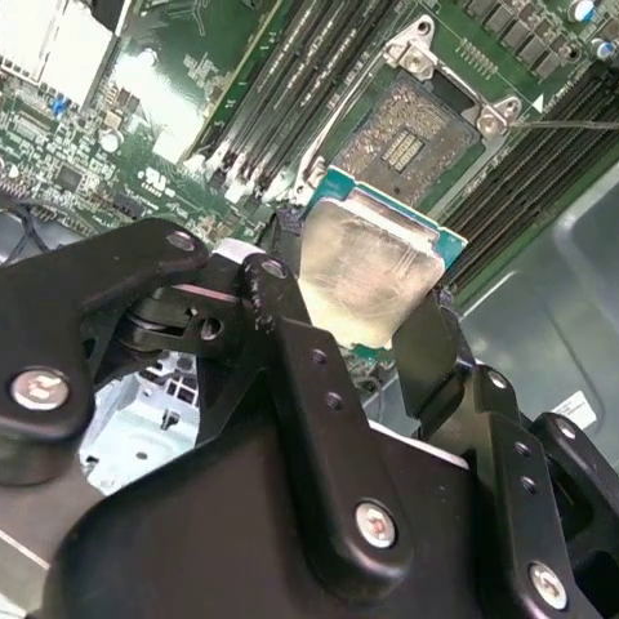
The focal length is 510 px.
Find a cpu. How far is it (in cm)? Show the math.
Pixel: (365, 263)
Edges: (301, 232), (419, 301)
Size in pixels = sqrt((419 - 301)**2 + (301 - 232)**2) = 137 px
Actual size ~ 4.0 cm
Distance from the camera = focal length * actual size / size in pixels = 510 * 4.0 / 137 = 14.9 cm
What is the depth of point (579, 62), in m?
0.229
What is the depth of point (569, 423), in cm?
11.5
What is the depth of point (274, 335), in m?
0.089
